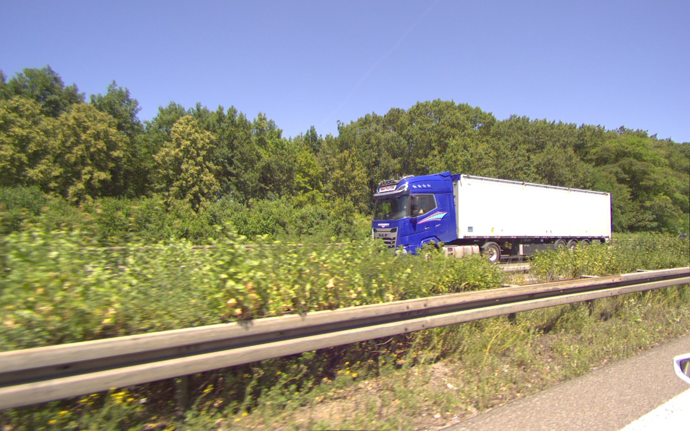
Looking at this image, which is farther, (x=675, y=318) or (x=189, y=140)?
(x=189, y=140)

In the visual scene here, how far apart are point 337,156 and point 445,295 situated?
140 ft

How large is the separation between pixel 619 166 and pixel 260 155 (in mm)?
64725

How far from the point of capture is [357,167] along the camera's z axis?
47.3m

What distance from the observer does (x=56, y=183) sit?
97.4 ft

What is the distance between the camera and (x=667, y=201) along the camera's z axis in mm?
60261

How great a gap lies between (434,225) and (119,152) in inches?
1199

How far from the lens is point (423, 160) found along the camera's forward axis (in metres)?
53.6

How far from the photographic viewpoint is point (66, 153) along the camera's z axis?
28823 mm

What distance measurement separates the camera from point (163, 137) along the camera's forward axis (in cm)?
4320

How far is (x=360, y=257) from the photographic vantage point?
3485 millimetres

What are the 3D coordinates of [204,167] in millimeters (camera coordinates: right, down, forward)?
(-14747, -4967, 36434)

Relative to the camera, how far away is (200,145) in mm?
36721

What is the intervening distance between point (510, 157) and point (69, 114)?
171 feet

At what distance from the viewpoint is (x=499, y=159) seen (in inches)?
1938

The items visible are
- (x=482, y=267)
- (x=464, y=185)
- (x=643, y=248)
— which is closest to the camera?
(x=482, y=267)

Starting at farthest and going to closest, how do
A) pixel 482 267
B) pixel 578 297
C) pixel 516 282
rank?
pixel 578 297 > pixel 482 267 > pixel 516 282

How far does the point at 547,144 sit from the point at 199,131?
5068 cm

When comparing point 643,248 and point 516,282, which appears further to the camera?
point 643,248

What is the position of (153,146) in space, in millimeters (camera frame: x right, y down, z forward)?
(-22028, -7854, 40220)

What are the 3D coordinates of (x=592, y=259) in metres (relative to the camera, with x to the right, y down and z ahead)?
(4.62, 0.74, 6.70)

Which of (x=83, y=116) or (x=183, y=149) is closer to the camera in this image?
(x=83, y=116)

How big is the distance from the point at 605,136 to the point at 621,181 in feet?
42.4
